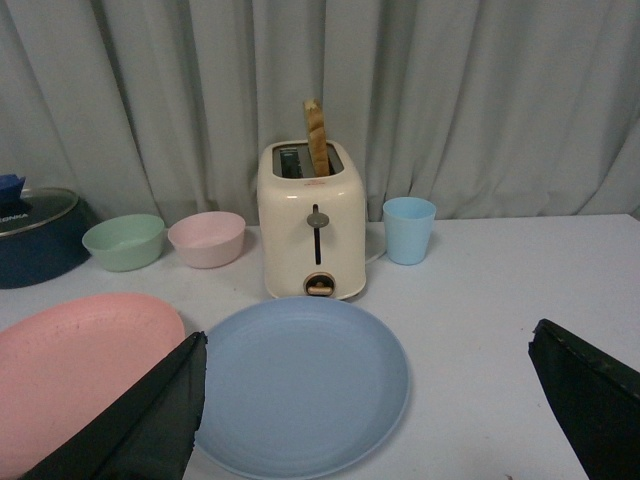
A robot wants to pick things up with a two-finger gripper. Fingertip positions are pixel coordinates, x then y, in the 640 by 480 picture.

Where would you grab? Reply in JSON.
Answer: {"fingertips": [[377, 219], [437, 226]]}

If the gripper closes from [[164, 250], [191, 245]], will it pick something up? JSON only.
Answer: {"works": true}

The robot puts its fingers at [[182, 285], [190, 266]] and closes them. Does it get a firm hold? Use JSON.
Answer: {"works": false, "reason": "misses"}

